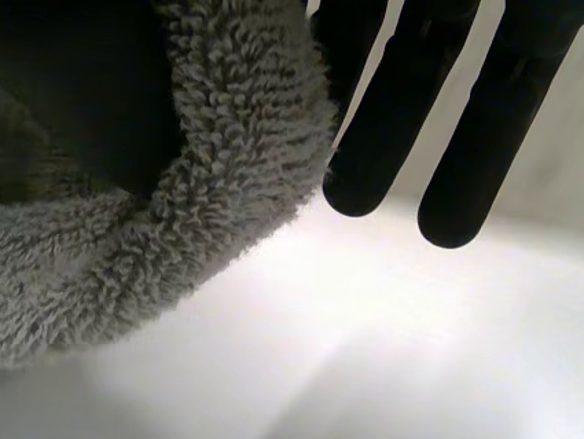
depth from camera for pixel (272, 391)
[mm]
263 millimetres
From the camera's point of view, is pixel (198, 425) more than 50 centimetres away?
no
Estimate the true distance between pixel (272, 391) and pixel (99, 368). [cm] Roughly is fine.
9 centimetres
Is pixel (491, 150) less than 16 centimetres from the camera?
yes
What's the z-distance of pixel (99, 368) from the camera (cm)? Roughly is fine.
26 centimetres
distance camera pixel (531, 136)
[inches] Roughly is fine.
23 inches
